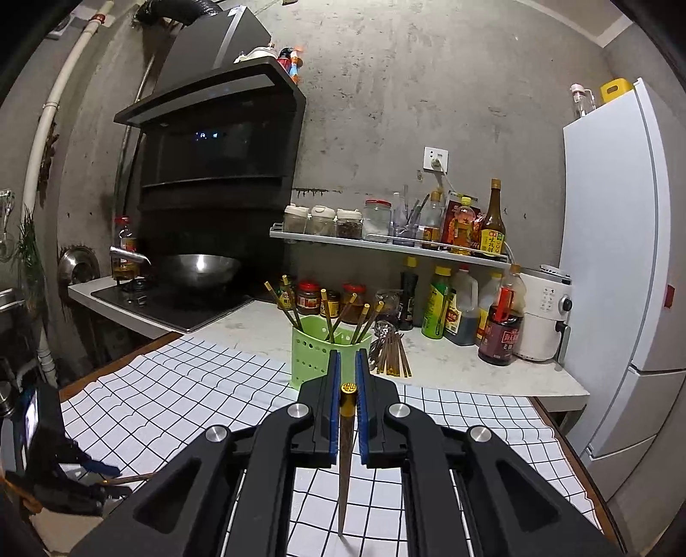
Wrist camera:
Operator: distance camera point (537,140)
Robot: 69.6 cm
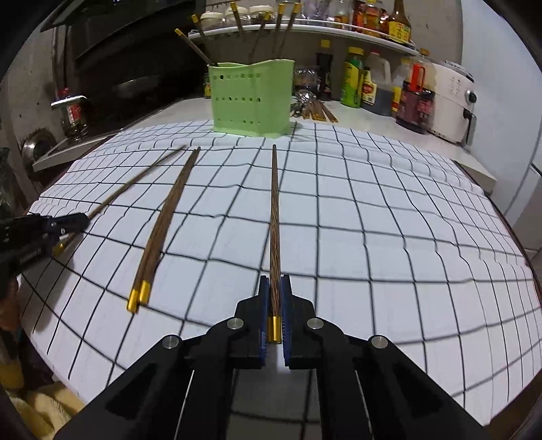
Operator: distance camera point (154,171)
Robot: 24.6 cm
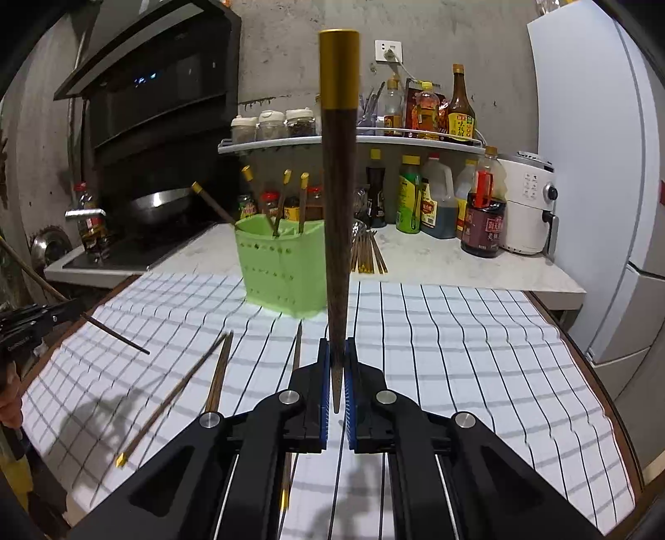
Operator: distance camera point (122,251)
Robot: 67.7 cm
